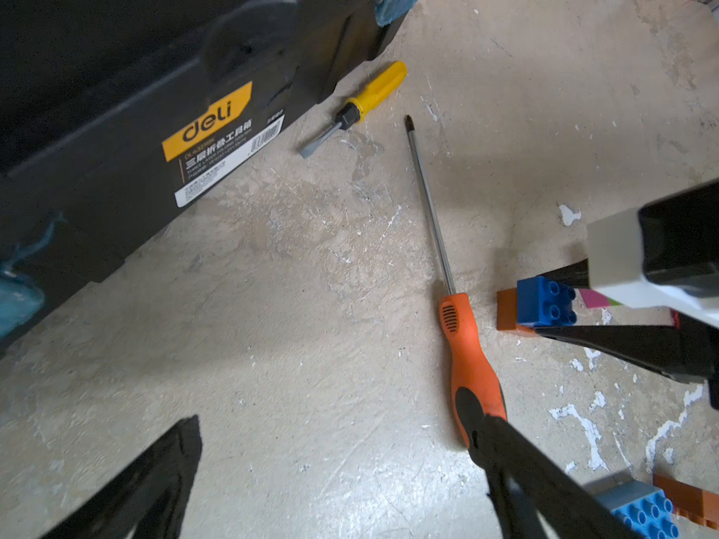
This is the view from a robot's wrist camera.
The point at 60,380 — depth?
0.149 m or so.
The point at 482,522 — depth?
0.217 m or so.
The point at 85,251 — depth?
0.124 m or so.
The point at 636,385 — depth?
0.300 m or so.
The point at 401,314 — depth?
0.227 m or so.
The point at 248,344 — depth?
0.185 m or so.
